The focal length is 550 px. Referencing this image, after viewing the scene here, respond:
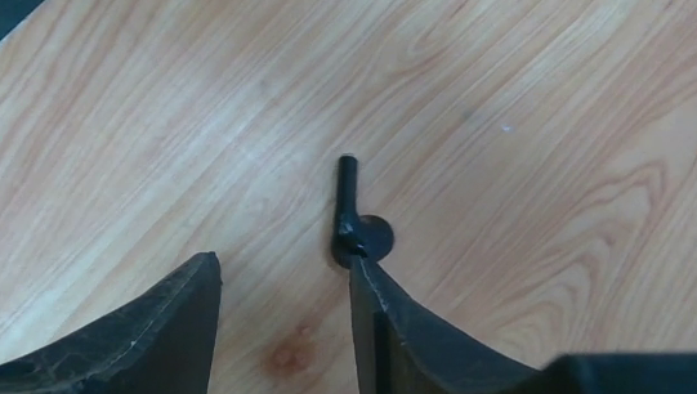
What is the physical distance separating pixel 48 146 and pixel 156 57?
1.48 inches

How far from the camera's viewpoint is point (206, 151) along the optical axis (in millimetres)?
152

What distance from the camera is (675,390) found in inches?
1.36

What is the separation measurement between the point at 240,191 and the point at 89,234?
0.042m

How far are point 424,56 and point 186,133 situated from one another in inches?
2.93

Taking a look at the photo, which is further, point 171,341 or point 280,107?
point 280,107

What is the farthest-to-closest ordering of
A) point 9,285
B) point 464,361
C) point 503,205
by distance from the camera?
point 503,205, point 9,285, point 464,361

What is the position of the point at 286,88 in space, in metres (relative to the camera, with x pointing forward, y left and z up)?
(0.158, 0.018, 0.031)

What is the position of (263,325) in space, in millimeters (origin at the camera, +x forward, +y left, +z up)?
(153, 24, -36)

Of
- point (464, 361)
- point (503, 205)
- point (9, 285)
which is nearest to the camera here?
point (464, 361)

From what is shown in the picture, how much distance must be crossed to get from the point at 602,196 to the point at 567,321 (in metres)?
0.041

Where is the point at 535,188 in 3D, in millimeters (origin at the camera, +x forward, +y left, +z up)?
(176, -57, 2)

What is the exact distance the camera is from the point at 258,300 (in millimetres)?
153

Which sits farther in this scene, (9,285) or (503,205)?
(503,205)

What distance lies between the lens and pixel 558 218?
0.583 feet

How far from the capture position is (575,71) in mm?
182

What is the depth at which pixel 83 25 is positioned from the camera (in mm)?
145

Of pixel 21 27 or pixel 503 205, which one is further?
pixel 503 205

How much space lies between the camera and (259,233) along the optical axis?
0.506ft

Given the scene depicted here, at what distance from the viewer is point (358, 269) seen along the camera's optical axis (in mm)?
137

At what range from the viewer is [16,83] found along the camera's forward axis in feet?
0.460

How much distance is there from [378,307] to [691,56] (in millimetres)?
156

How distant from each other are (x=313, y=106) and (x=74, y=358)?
10.1 centimetres
